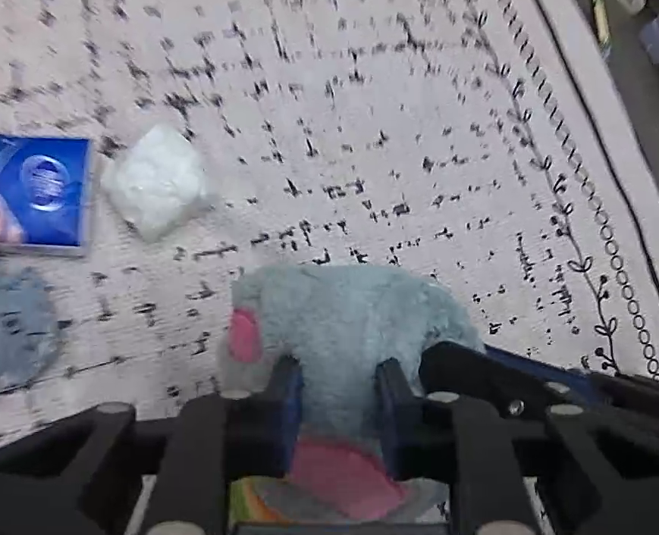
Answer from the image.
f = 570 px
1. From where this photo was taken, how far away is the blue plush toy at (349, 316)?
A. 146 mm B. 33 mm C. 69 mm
A
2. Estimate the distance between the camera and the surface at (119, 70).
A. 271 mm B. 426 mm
A
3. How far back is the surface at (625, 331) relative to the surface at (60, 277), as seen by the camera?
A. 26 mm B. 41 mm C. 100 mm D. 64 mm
C
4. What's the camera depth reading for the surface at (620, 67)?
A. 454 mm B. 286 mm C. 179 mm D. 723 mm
A
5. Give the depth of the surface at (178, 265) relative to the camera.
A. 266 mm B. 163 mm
A
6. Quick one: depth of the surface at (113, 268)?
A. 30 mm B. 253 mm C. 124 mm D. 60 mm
B
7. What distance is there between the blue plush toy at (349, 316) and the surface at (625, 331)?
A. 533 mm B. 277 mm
B
